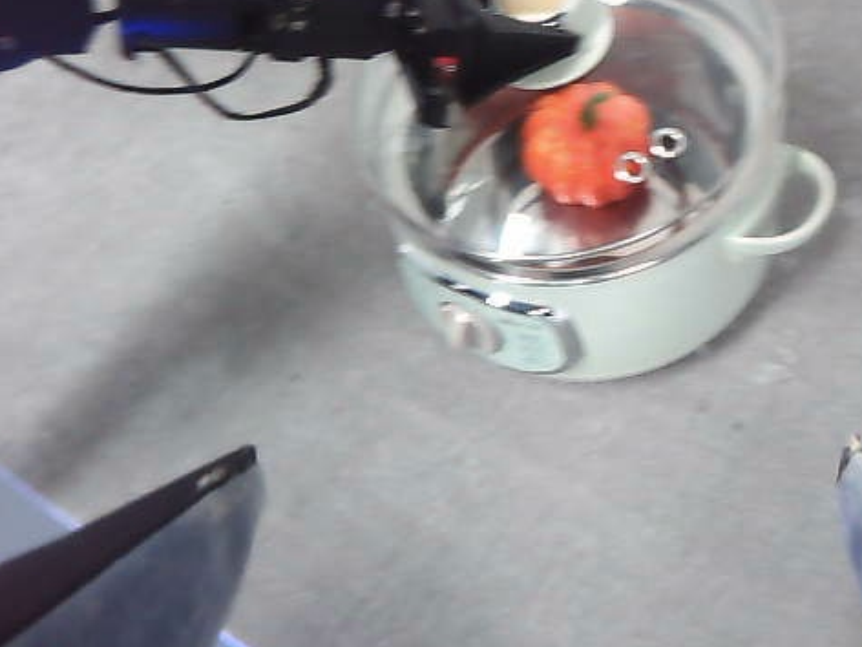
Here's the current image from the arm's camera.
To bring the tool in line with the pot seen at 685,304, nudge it right.
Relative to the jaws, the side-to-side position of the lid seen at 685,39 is 8.4 cm right.
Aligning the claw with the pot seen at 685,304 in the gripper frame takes 7.5 cm right and 9.1 cm down.
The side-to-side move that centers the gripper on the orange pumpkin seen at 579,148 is 1.7 cm right.
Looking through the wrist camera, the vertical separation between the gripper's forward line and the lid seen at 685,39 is 4.3 cm up.
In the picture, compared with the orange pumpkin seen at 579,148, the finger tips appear lower.
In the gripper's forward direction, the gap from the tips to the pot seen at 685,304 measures 31.4 cm.
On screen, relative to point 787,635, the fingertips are higher.
